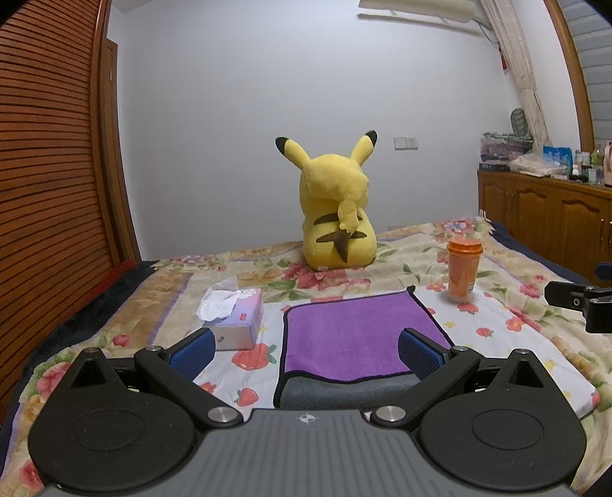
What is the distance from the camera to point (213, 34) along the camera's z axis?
1.380 meters

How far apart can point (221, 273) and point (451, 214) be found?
1.706m

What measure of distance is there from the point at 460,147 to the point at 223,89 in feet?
5.510

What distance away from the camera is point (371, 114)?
1.651m

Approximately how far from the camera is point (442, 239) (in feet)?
3.373

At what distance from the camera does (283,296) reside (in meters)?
0.749

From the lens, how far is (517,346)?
1.253 ft

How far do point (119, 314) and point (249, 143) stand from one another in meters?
1.392

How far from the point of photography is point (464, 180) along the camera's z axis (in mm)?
1810

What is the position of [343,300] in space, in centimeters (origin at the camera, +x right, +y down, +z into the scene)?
(7.8, 8.3, 63.5)

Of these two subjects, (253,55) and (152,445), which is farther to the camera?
(253,55)

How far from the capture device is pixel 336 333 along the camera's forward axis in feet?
1.681

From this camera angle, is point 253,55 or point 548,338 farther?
point 253,55

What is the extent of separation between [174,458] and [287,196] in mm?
1826

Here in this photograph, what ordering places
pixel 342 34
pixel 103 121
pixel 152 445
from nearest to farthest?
pixel 152 445 → pixel 103 121 → pixel 342 34

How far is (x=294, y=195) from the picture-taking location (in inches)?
70.92

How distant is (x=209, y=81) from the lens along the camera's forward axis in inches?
59.21

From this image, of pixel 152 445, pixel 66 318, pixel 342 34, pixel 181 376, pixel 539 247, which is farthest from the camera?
pixel 342 34

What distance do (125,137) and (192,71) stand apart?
663 mm

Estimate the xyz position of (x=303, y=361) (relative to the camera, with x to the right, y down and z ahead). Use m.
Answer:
(-0.009, 0.157, 0.438)

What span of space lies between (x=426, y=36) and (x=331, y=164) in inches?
67.39

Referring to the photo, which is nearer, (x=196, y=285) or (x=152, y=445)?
(x=152, y=445)

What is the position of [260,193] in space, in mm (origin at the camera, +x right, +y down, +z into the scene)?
(-311, -453, 1784)
